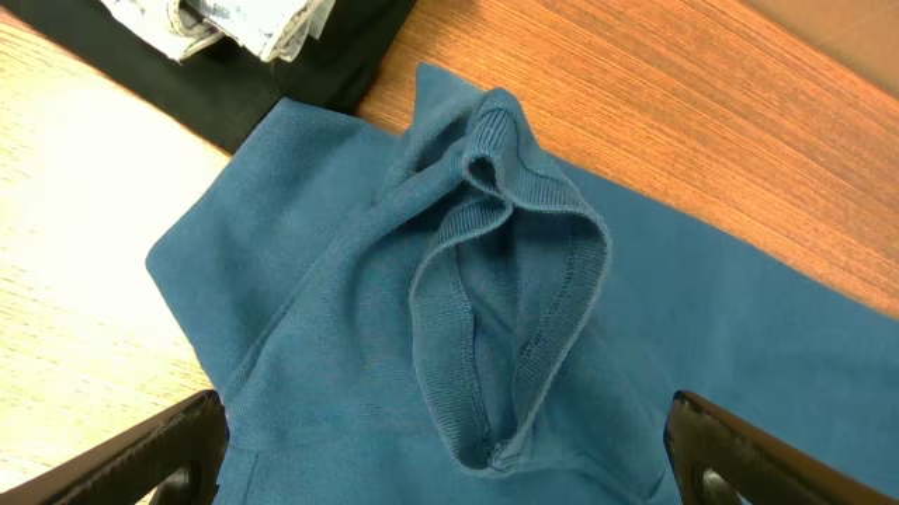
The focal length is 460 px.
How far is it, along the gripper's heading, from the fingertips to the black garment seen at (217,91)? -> 15.9 centimeters
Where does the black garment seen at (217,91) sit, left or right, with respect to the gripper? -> Left
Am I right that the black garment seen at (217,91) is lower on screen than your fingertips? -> No
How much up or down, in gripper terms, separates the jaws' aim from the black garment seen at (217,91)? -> Up by 4.6 centimeters
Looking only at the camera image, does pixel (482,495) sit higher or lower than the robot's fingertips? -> Lower
